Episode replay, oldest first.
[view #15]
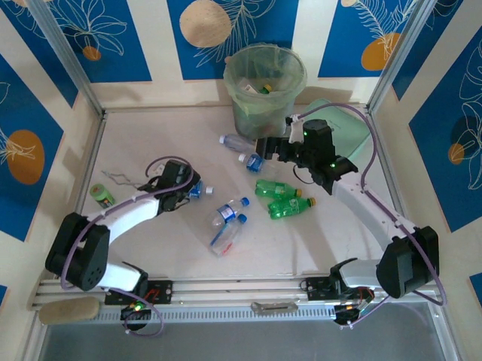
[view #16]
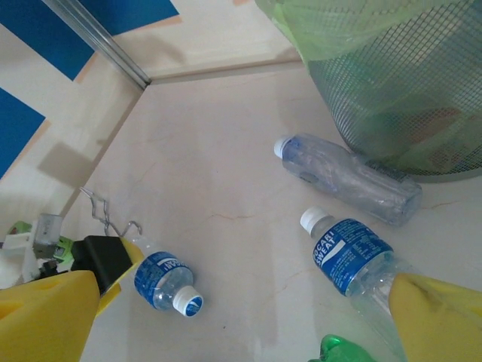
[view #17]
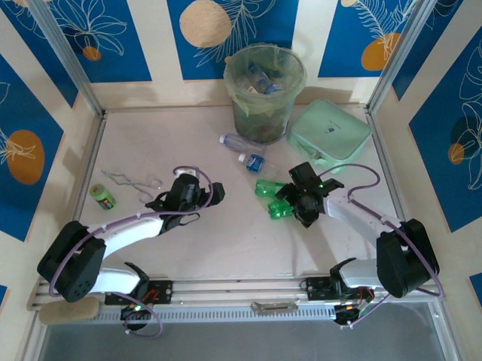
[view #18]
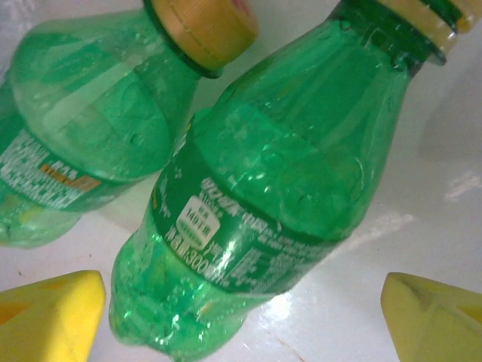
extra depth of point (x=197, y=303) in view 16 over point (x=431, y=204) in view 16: 2 inches
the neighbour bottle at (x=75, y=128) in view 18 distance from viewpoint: 3 inches
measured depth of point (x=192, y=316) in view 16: 15 inches
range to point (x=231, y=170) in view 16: 19 inches
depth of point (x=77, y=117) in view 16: 28 inches
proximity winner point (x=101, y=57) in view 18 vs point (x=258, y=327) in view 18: point (x=101, y=57) in view 18
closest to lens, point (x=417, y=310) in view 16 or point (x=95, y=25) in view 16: point (x=417, y=310) in view 16
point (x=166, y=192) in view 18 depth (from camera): 3 inches
